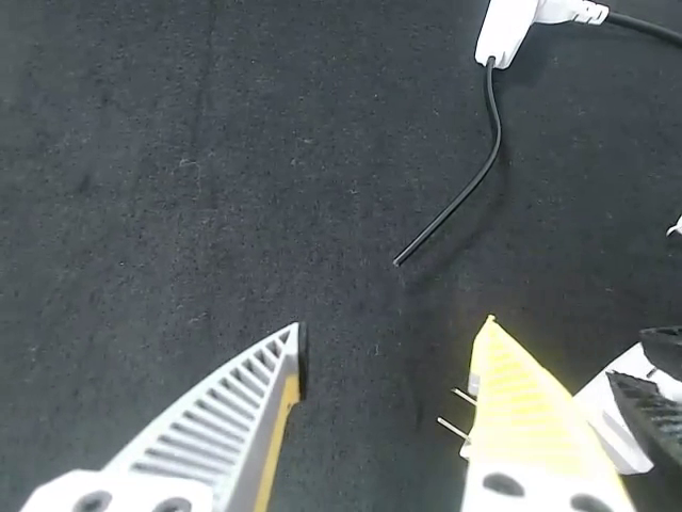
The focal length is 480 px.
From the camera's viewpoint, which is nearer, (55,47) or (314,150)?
(314,150)

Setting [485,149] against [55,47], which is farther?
[55,47]

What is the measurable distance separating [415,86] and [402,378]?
14.6cm

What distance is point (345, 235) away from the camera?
22.0cm

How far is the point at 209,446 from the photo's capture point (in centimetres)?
8.4

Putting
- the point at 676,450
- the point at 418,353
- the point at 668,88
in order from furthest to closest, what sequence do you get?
the point at 668,88, the point at 418,353, the point at 676,450

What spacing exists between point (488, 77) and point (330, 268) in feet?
0.421

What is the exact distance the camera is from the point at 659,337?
156 mm

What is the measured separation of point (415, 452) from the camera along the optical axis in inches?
7.37

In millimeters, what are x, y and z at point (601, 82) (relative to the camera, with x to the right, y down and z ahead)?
(139, -85, 249)

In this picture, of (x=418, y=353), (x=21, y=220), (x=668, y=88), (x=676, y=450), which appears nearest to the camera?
(x=676, y=450)

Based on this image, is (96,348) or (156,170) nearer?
(96,348)

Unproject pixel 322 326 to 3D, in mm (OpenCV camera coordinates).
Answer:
(-3, 33, 205)

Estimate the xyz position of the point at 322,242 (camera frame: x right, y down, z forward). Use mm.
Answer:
(-3, -3, 219)

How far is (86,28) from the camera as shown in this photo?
10.59 inches

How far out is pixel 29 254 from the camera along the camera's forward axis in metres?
0.219

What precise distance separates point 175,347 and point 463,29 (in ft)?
0.718

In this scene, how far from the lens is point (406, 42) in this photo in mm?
261

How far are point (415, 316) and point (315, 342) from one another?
44mm

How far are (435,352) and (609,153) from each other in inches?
5.15

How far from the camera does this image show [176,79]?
0.254 meters

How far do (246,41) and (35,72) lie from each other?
113mm

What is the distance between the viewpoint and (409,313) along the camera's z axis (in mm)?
207
